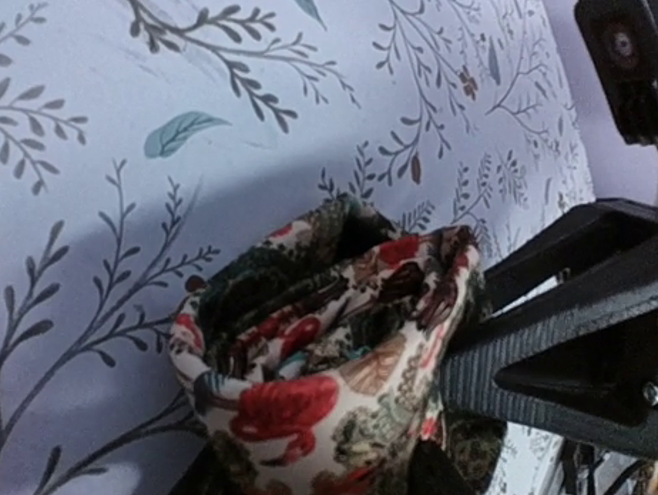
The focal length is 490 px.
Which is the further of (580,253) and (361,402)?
(580,253)

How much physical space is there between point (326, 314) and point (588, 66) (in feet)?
1.554

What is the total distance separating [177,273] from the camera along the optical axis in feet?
0.332

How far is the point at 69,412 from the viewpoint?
0.262ft

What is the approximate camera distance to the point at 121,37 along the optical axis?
0.093 metres

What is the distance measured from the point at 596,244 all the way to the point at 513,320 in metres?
0.050

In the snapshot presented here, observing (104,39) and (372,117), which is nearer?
(104,39)

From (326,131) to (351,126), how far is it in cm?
1.3

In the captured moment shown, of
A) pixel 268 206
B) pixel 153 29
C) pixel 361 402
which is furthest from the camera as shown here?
pixel 268 206

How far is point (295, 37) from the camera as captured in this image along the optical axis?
134 mm

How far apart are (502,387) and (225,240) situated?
0.081 m

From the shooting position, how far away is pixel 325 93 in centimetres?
14.2

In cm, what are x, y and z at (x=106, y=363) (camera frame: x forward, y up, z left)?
(8.7, -2.3, 4.4)

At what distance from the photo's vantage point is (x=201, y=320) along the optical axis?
94 mm

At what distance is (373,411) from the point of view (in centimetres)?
7.1

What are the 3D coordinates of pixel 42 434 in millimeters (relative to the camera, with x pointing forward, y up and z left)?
(75, -35, 53)

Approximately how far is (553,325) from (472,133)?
0.130 metres

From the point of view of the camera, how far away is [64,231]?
83mm

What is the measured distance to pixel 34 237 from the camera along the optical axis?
7.8 centimetres

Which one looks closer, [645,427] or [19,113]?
[19,113]

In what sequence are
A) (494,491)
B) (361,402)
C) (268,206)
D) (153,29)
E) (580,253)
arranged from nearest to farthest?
(361,402) < (153,29) < (268,206) < (580,253) < (494,491)

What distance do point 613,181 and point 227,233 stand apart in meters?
0.504

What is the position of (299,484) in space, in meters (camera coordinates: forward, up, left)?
(0.071, -0.038, 0.004)
